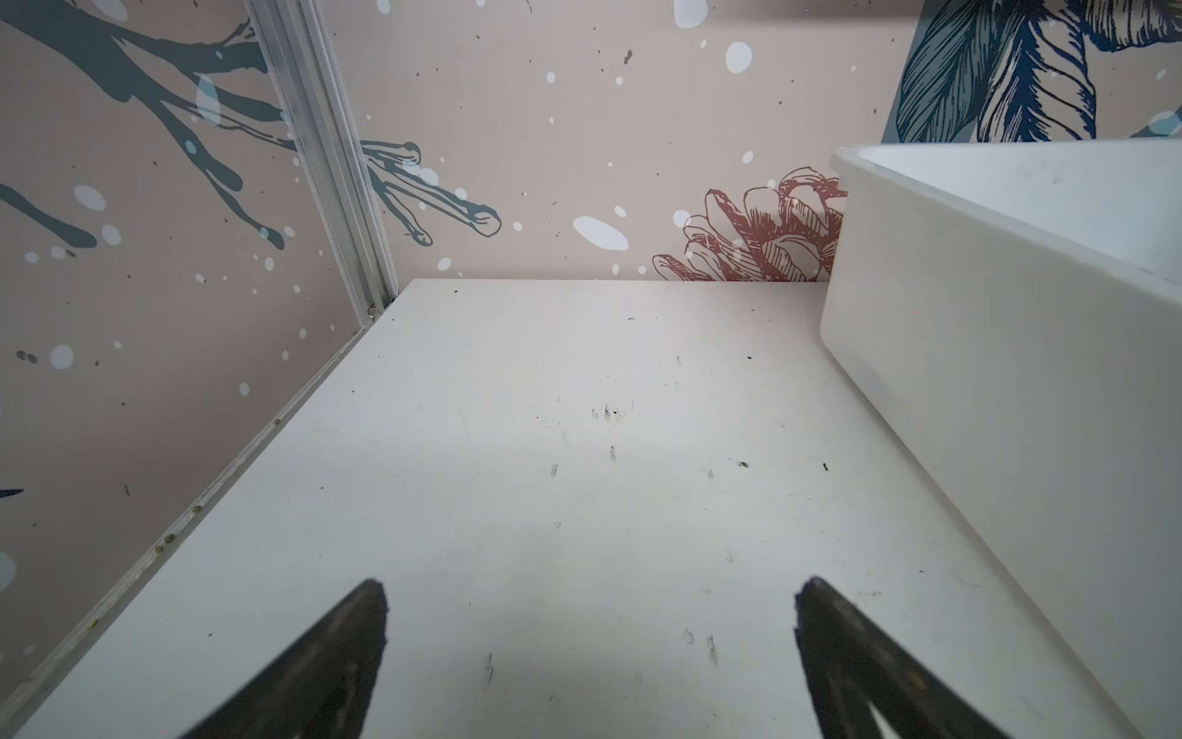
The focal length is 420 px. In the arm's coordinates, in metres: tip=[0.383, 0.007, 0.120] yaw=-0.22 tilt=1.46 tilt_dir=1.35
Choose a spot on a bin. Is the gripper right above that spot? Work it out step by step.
Bin: at (998, 383)
Where the gripper would land: below the image
Error right in the image ≈ 0.183 m
Error up in the image ≈ 0.094 m
Image right, in the arm's axes = (cos(yaw), sin(yaw)) = (cos(-0.22), sin(-0.22)) = (0.976, -0.218)
Image up, in the arm's axes = (-sin(yaw), cos(yaw)) = (0.218, 0.976)
Move = error right × image right + error up × image up = 0.183 × (0.976, -0.218) + 0.094 × (0.218, 0.976) = (0.199, 0.052) m
Goal = tip + move = (0.383, 0.007) + (0.199, 0.052) = (0.582, 0.059) m
Distance to move = √(0.199² + 0.052²) = 0.206 m
Lined up (within 0.02 m)? 0.206 ≥ 0.02, so no
